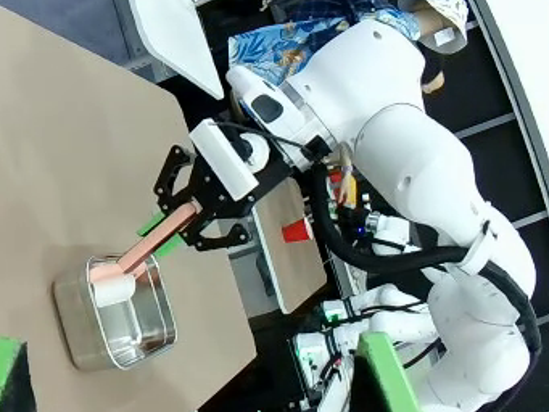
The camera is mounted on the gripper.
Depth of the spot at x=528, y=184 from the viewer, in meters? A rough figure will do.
4.15
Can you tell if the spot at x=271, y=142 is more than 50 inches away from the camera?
No.
